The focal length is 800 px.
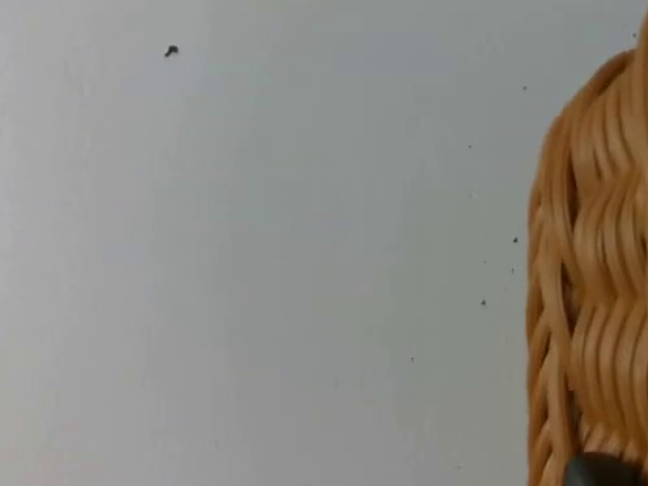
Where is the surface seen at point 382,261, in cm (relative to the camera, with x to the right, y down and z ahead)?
(1.8, 0.6, 24.5)

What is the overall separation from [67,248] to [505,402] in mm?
141

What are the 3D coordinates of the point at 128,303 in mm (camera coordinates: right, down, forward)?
(-59, 18, 245)

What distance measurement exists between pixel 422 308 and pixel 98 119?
0.113 metres

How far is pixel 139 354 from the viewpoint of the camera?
244 mm

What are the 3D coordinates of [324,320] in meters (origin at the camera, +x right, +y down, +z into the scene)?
(0.000, 0.024, 0.245)

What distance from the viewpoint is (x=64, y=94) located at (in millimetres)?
250

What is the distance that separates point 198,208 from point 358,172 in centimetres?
5.0

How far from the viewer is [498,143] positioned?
0.247 m

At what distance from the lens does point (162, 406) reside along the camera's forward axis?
0.797 feet

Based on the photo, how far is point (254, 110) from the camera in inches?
9.86

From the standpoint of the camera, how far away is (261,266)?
24.6 centimetres

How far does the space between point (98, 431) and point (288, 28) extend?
135 mm

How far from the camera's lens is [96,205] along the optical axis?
24.7 centimetres

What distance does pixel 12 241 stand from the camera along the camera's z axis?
0.246m

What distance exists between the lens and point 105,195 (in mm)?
248

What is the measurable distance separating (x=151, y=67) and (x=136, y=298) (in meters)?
0.070
